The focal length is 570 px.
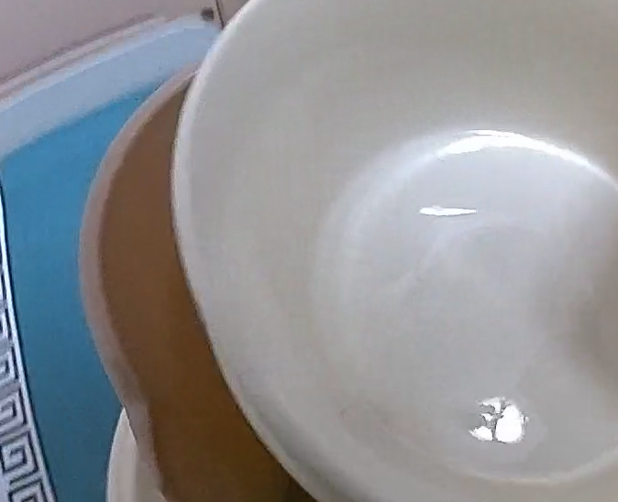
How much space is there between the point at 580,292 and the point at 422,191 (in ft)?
0.148

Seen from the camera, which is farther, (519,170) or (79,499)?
(79,499)

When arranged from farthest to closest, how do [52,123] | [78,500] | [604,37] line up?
[52,123]
[78,500]
[604,37]

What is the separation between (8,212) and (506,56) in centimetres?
30.8

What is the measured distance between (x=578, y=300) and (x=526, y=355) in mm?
20

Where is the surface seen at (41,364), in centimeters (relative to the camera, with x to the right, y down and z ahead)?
(-13.7, 5.2, 26.1)

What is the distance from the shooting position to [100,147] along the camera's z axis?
34.1 cm

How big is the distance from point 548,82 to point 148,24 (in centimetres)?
137.7

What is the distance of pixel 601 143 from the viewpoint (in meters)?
0.128

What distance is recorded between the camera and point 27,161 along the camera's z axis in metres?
0.347

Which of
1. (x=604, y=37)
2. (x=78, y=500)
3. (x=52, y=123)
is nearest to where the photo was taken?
(x=604, y=37)

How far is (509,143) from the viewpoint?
0.446 ft

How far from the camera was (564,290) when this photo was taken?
124 millimetres

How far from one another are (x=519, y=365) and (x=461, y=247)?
1.21 inches

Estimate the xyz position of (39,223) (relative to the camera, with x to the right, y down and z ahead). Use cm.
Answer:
(-16.1, -2.3, 31.4)

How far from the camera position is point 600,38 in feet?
0.366

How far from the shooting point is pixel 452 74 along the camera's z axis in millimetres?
128

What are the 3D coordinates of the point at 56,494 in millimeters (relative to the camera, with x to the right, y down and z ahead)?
(-118, 106, 223)

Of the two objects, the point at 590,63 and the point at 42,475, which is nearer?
the point at 590,63

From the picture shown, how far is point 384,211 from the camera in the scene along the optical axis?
0.133 meters

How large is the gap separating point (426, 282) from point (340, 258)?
0.020 metres

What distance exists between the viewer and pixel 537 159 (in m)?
0.134
